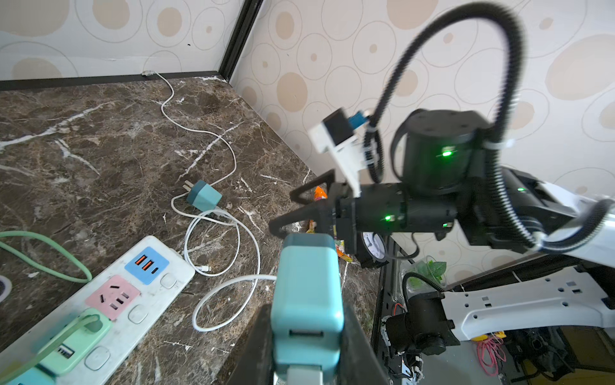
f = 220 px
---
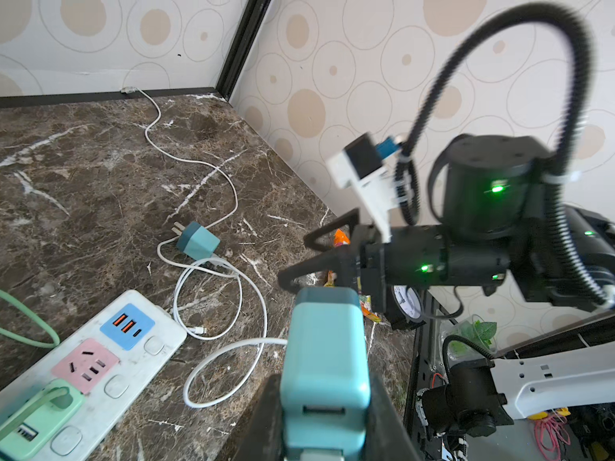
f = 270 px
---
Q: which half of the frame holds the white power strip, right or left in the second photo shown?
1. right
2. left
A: 2.
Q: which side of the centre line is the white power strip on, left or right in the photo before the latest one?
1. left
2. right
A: 1.
